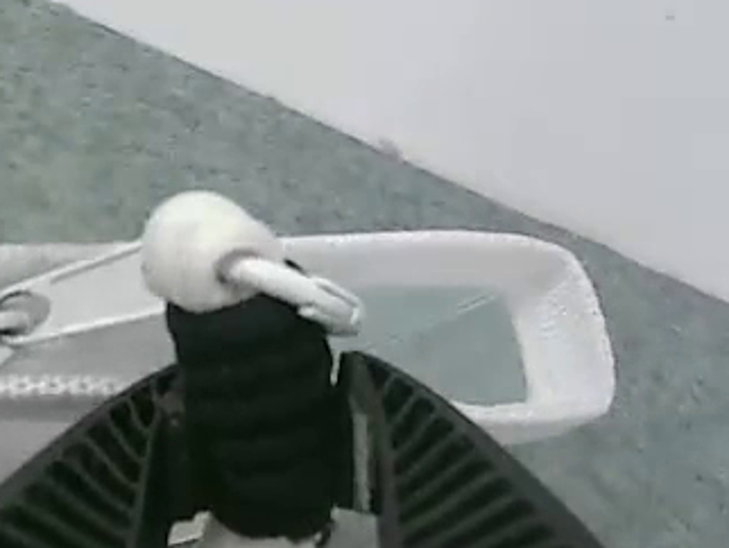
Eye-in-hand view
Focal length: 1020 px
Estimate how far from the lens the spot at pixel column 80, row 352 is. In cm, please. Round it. Somewhere near 16 cm.
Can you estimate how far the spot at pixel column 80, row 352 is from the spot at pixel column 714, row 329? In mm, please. Best guess: 403 mm.
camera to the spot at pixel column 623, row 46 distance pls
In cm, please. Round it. The depth is 47 cm.
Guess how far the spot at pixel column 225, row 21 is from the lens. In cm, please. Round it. Roughly 53 cm from the viewpoint.
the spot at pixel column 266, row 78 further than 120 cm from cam No.
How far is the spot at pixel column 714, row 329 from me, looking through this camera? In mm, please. Looks like 501 mm.
